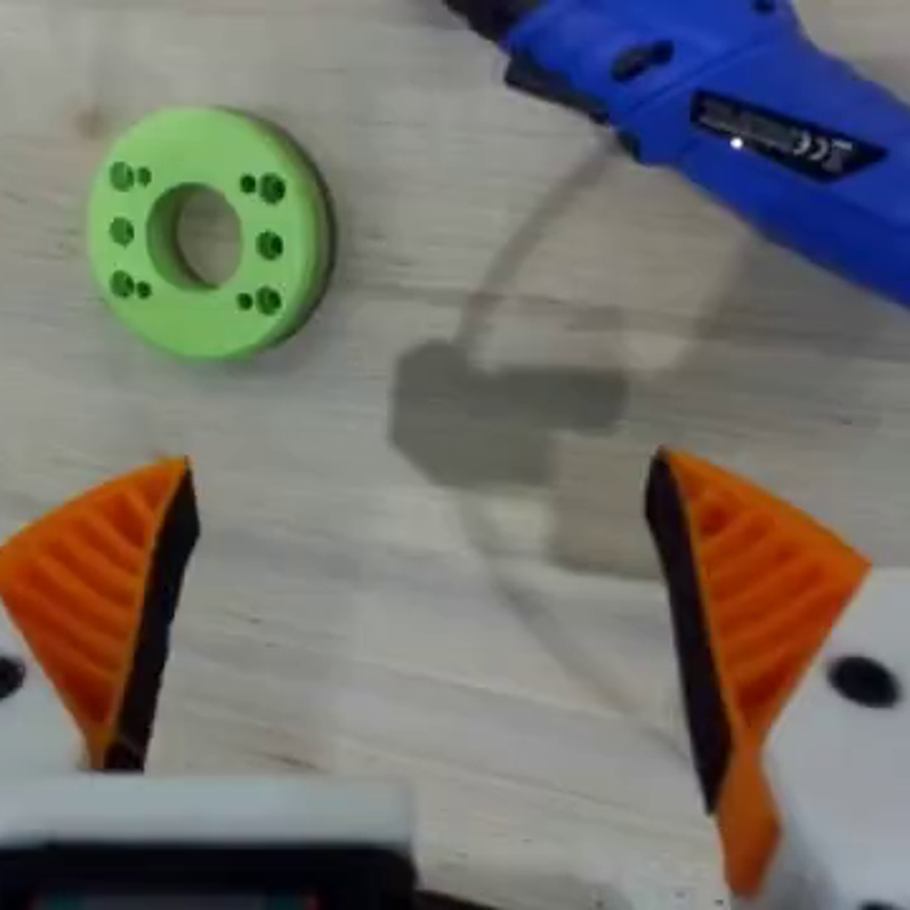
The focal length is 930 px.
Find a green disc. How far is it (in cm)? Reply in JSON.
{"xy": [193, 150], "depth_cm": 32.5}
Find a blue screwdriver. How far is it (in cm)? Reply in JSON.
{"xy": [855, 175], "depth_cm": 24.7}
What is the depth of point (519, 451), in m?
0.339
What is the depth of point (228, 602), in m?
0.388
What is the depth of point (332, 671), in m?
0.382
